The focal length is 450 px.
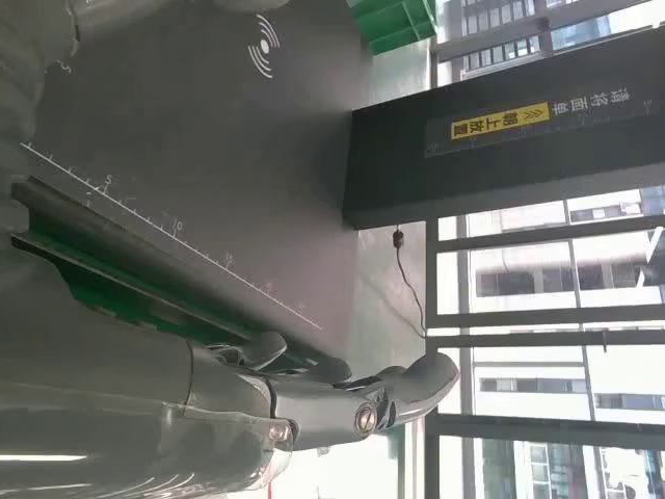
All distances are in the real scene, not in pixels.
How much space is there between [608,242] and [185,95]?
3608 millimetres

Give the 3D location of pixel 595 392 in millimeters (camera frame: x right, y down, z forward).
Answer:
(1710, 928, 2864)

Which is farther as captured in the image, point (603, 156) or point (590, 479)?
point (590, 479)

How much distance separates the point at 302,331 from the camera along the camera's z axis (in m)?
0.39

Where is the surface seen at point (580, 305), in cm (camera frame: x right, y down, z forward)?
(175.4, 39.3, 313.8)

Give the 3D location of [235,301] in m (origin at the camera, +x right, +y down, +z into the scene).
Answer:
(-0.069, 0.037, 0.320)

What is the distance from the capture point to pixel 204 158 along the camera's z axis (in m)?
0.30

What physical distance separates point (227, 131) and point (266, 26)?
0.421 feet

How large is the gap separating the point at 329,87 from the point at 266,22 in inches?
4.69

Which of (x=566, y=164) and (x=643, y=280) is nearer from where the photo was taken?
(x=566, y=164)

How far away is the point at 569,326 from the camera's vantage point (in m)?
3.11

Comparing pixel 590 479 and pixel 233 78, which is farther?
pixel 590 479

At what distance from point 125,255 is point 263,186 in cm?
13.6

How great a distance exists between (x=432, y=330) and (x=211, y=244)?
3501mm

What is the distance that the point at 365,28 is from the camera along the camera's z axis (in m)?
0.64

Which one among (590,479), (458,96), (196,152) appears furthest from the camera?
(590,479)

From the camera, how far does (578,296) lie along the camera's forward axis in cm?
317.5

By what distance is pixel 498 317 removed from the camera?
3.40 meters

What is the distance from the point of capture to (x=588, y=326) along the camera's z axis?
9.991ft

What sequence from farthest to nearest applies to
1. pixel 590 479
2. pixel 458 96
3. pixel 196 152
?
pixel 590 479, pixel 458 96, pixel 196 152

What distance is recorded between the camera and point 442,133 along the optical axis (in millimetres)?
469

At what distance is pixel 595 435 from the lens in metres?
2.76

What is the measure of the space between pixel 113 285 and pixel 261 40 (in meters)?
0.24
